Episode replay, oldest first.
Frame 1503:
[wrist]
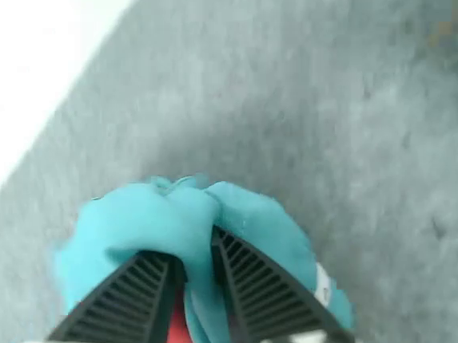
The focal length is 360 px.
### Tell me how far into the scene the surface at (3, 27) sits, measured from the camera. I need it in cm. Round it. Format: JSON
{"estimate_cm": 30}

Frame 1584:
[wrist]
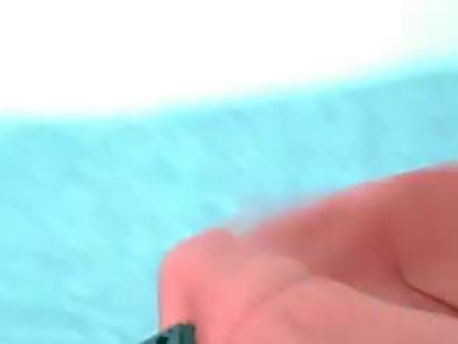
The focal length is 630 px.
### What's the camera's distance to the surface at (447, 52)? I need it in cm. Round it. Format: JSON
{"estimate_cm": 41}

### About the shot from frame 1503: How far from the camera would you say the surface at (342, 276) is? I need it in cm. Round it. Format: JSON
{"estimate_cm": 24}

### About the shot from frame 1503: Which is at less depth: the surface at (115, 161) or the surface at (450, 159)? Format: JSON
{"estimate": "surface at (450, 159)"}

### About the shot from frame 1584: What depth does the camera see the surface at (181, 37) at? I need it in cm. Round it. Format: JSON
{"estimate_cm": 44}

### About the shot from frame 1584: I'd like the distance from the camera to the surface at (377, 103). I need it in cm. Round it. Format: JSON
{"estimate_cm": 41}

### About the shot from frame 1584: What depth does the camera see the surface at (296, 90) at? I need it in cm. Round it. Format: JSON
{"estimate_cm": 44}

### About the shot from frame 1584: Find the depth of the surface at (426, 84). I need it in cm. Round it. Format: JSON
{"estimate_cm": 40}

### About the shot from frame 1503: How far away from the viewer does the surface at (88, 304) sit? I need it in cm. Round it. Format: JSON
{"estimate_cm": 9}

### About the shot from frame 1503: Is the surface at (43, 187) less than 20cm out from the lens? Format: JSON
{"estimate": false}

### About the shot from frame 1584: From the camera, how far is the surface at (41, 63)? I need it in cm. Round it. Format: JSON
{"estimate_cm": 48}

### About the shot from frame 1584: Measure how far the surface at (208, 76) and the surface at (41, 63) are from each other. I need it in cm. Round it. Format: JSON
{"estimate_cm": 12}

